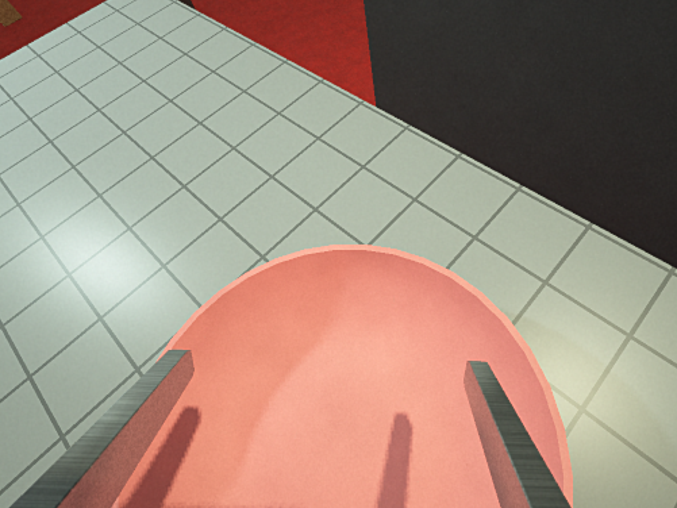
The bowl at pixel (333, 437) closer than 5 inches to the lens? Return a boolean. False
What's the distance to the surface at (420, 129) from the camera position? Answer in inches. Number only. 31.0
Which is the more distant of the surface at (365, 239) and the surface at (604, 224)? surface at (604, 224)
